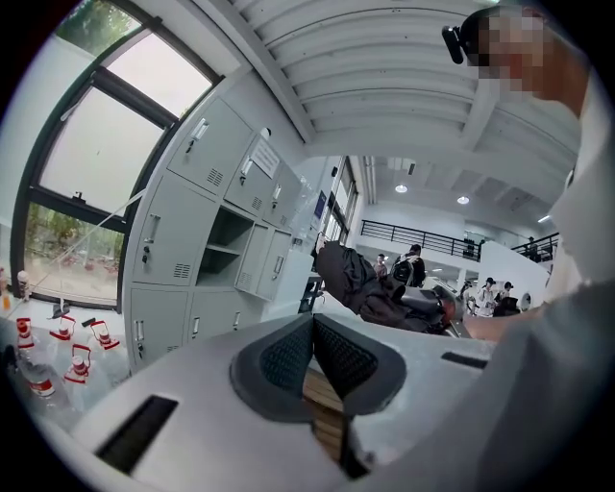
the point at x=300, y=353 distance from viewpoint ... 0.084 meters
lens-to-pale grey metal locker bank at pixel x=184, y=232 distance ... 0.506 meters
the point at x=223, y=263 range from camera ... 0.926 meters
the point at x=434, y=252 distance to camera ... 5.070 meters
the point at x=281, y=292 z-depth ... 1.147 meters
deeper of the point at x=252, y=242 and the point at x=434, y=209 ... The point at x=434, y=209
